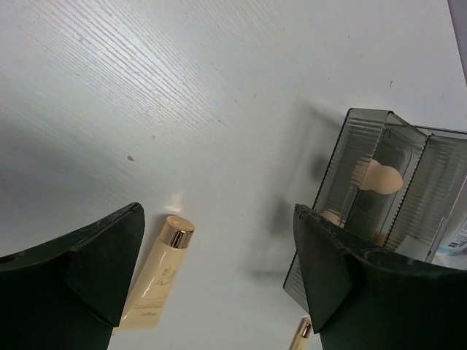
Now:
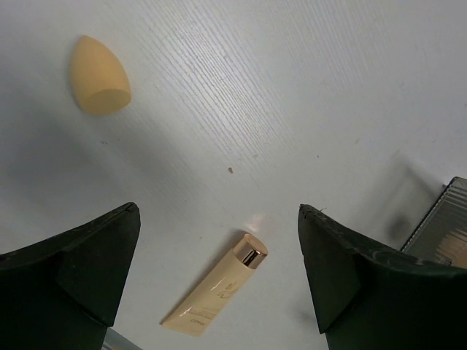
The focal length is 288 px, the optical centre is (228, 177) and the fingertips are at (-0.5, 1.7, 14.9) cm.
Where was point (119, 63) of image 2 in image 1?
out of view
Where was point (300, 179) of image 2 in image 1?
[209, 147]
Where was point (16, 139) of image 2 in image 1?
out of view
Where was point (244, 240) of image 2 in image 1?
[167, 225]
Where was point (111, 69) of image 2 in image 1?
out of view
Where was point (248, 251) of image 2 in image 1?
[173, 234]
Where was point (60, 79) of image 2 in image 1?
out of view
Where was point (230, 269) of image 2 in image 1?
[161, 256]
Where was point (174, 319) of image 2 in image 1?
[123, 319]
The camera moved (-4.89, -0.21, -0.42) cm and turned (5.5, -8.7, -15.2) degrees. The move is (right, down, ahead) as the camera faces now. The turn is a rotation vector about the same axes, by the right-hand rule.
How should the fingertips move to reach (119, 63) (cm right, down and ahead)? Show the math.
In image 1: out of view, so can't triangulate
Depth by eye ≈ 21.5 cm
Right of the camera ≈ -8.2 cm
Down from the camera ≈ -8.7 cm
Offset = (right, down, depth) - fingertips = (-8.2, -8.7, 21.5) - (-0.5, 1.7, 14.9) = (-7.7, -10.4, 6.6) cm
If I closed now, would that point be between the fingertips? no
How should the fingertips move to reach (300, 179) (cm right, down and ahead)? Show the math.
In image 1: (209, 147)
Lens distortion: small
Corrected for the turn = (209, 147) rotated by (-5.5, 8.7, 15.2) degrees = (257, 176)
Disparity in x = 257 - 300 = -43 px
Pixels from centre = 257 - 228 = 29 px
Depth = (focal length · move right - pixels from centre · move ahead) / disparity = (288 · (-4.89) - 29 · (-0.42)) / (-43) = (-1408.32 - (-12.18)) / (-43) = -1396.14 / (-43) = 32.5 cm
Right of the camera ≈ 8.3 cm
Down from the camera ≈ 0.1 cm
Offset = (right, down, depth) - fingertips = (8.3, 0.1, 32.5) - (-0.5, 1.7, 14.9) = (8.8, -1.6, 17.6) cm
If I closed now, would that point be between the fingertips? no
